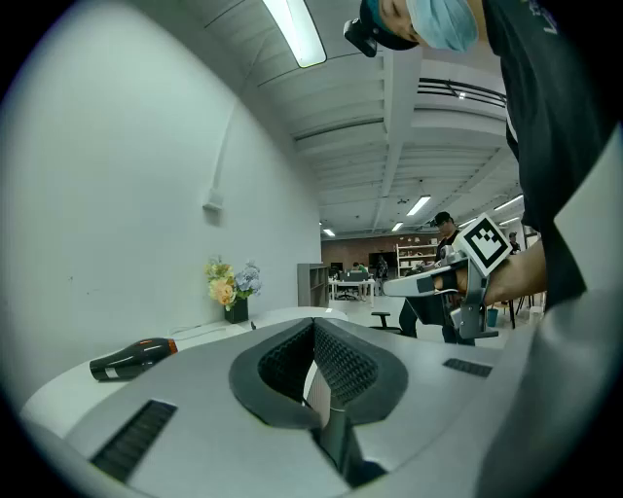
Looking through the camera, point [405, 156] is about 2.0 metres away.
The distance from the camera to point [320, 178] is 2.8 metres.
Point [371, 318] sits 2.5 metres from the camera.
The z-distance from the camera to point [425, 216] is 4.2 metres.
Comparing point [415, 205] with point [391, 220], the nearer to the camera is point [415, 205].
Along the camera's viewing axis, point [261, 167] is 1.1 metres out.
